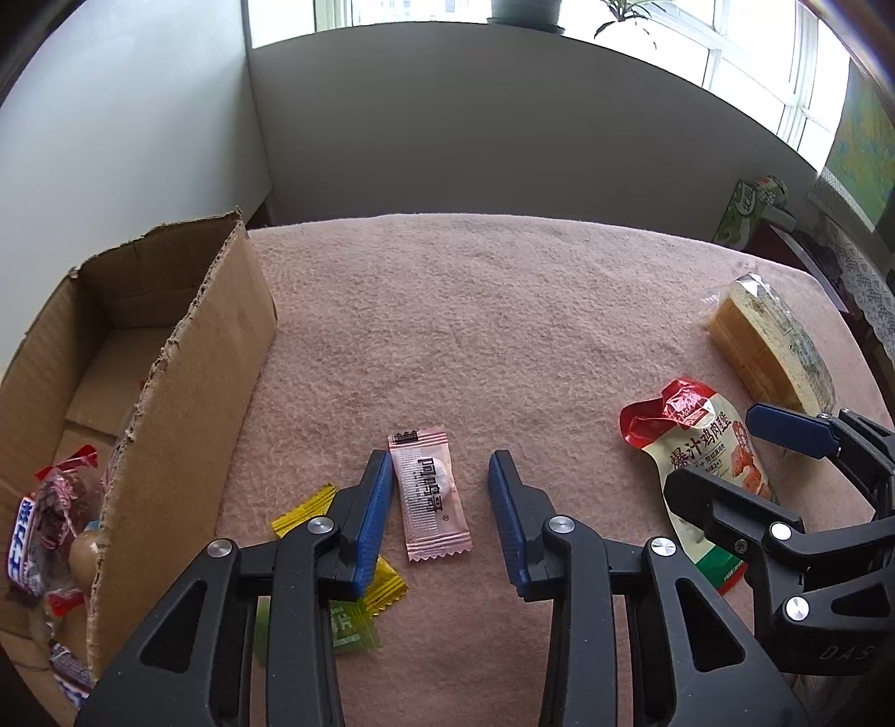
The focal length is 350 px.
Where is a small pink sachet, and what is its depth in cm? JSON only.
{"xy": [427, 494], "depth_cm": 11.7}
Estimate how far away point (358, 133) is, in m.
0.506
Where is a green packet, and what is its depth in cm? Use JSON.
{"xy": [352, 626], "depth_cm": 8.2}
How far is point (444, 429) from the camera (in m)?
0.133
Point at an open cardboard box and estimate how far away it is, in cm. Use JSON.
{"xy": [185, 358], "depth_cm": 8.3}
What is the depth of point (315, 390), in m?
0.142
